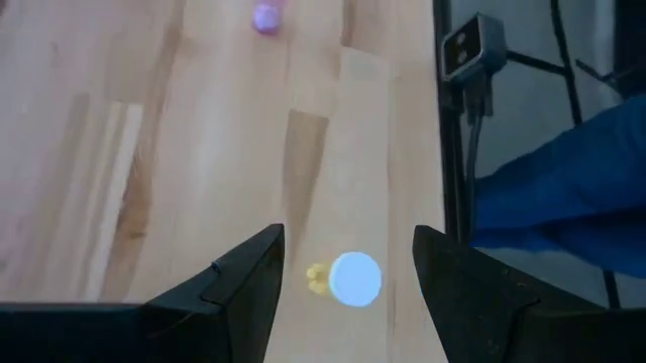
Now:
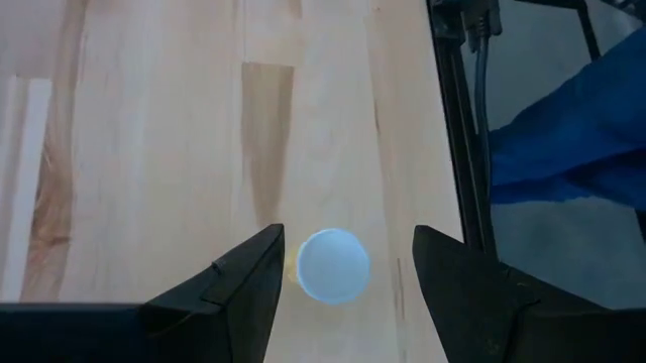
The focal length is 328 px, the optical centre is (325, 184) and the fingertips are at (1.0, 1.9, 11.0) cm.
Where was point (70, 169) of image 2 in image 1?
[150, 180]
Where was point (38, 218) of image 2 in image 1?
[123, 215]
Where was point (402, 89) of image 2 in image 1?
[410, 144]
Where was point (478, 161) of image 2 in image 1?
[465, 206]
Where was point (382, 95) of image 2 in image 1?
[394, 147]
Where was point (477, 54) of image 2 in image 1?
[473, 127]
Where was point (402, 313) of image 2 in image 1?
[393, 320]
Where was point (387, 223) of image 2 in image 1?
[390, 246]
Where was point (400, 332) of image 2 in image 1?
[389, 337]
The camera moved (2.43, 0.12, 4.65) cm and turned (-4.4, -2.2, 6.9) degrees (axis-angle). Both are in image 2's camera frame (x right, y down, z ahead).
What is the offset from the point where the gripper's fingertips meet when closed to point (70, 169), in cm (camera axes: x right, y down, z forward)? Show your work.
In image 1: (150, 180)
Lens distortion: small
With the camera's turn undone = (150, 180) rotated by (4.4, 2.2, -6.9) degrees = (165, 175)
Disparity in x = 165 - 70 = 95 px
Pixels from centre = 165 - 325 = -160 px
Depth = (focal length * move right - pixels from centre * move ahead) / disparity = (328 * 2.43 - (-160) * 4.65) / 95 = (797.04 - (-744)) / 95 = 1541.04 / 95 = 16.2 cm
Right of the camera ≈ -12.8 cm
Down from the camera ≈ -0.7 cm
Offset = (right, down, depth) - fingertips = (-12.8, -0.7, 16.2) - (1.0, 1.9, 11.0) = (-13.8, -2.6, 5.2) cm
Is that point where the fingertips would close? no
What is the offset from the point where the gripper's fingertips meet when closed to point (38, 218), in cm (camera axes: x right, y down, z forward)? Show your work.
In image 1: (123, 215)
Lens distortion: small
With the camera's turn undone = (123, 215) rotated by (4.4, 2.2, -6.9) degrees = (145, 212)
Disparity in x = 145 - 38 = 107 px
Pixels from centre = 145 - 325 = -180 px
Depth = (focal length * move right - pixels from centre * move ahead) / disparity = (328 * 2.43 - (-180) * 4.65) / 107 = (797.04 - (-837)) / 107 = 1634.04 / 107 = 15.3 cm
Right of the camera ≈ -13.6 cm
Down from the camera ≈ 1.6 cm
Offset = (right, down, depth) - fingertips = (-13.6, 1.6, 15.3) - (1.0, 1.9, 11.0) = (-14.6, -0.3, 4.3) cm
Is that point where the fingertips would close? no
